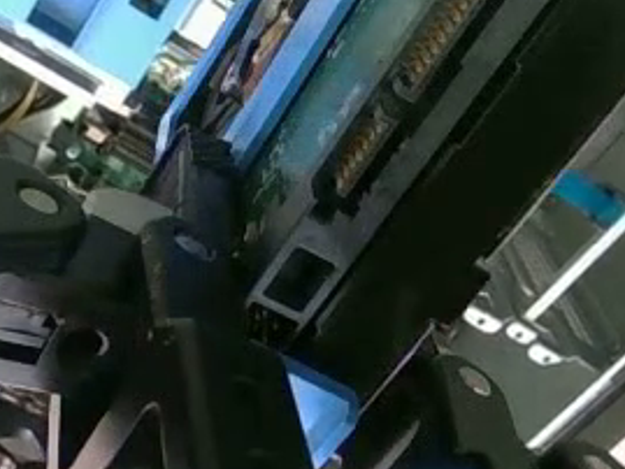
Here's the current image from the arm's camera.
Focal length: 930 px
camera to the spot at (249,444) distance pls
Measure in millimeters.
82
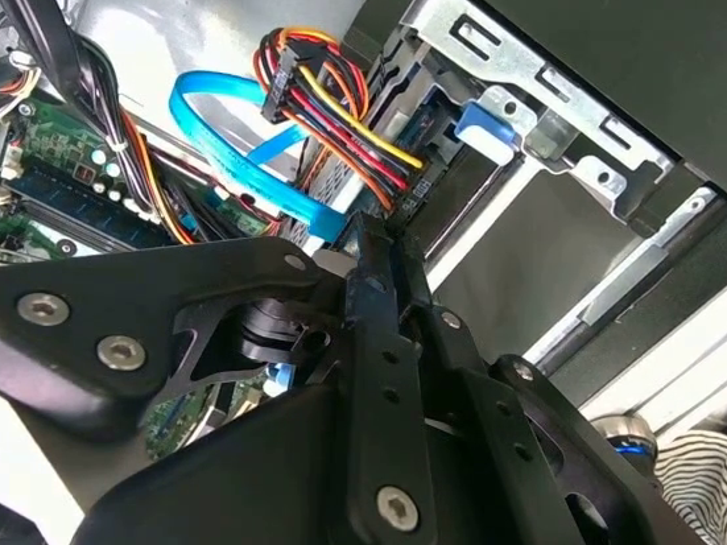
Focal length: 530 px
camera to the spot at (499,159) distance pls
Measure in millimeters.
146
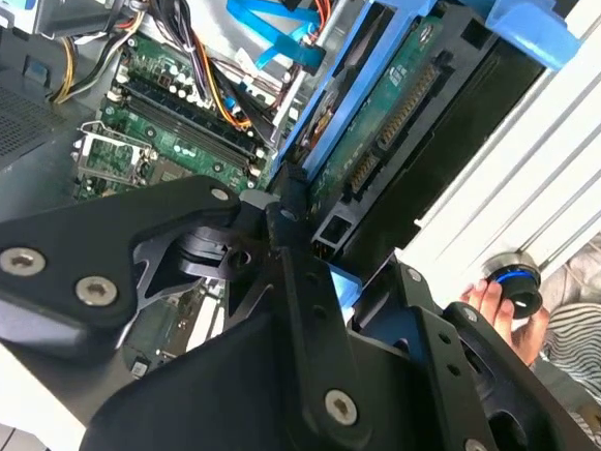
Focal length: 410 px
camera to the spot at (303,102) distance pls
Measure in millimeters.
260
